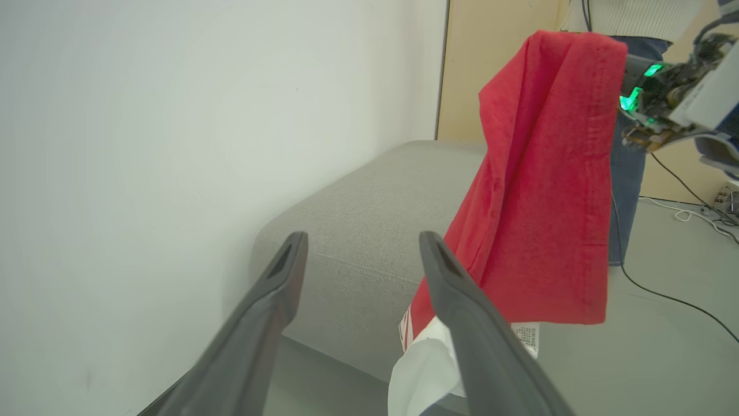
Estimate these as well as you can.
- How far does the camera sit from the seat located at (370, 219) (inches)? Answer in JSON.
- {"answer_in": 21.6}
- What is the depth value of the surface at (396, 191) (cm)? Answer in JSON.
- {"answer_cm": 66.9}
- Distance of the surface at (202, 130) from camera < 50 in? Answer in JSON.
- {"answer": true}
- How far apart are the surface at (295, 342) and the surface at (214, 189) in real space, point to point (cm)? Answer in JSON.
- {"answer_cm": 35.2}
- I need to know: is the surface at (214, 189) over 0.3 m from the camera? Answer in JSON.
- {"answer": true}
